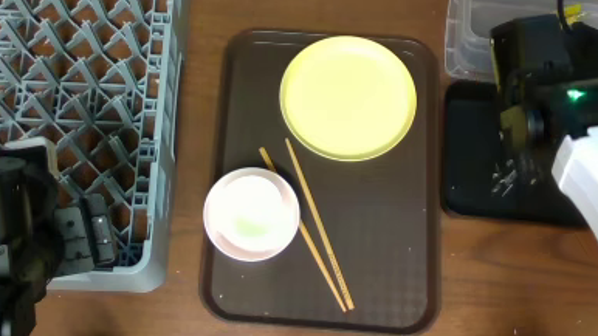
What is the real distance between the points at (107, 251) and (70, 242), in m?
0.04
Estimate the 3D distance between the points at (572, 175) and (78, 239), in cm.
42.0
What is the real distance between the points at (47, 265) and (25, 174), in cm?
9.1
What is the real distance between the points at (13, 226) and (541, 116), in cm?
41.9
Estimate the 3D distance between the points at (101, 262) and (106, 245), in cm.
1.8
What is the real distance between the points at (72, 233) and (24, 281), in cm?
11.8
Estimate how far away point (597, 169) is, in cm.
50.8
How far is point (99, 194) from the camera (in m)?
0.66
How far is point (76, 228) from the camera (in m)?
0.64
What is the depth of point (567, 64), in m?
0.61
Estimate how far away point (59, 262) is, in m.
0.63
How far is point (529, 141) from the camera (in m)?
0.57
